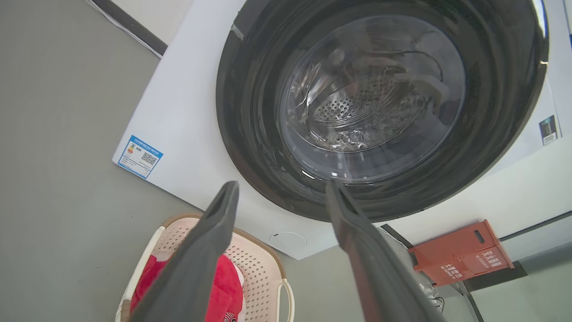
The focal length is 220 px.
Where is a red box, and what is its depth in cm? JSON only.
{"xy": [460, 252], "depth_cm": 110.7}
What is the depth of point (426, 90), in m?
0.354
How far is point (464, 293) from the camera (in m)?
1.521
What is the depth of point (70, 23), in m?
0.628
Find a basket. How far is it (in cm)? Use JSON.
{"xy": [259, 268], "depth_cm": 51.3}
